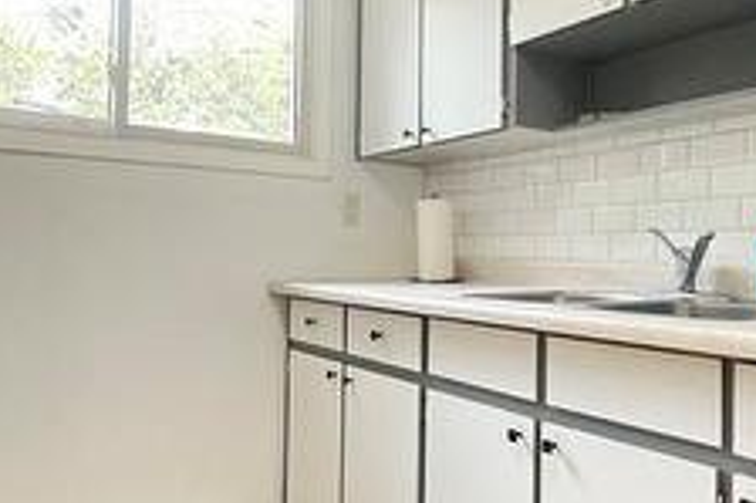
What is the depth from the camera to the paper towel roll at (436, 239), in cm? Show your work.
Opposite edges: (434, 196), (437, 282)
Real size across the line of sight ~ 32.1 cm
Apparent size = sqrt((437 - 434)**2 + (282 - 196)**2) = 86 px
Focal length ~ 690 px
Depth = focal length * real size / apparent size = 690 * 32.1 / 86 = 257.5 cm
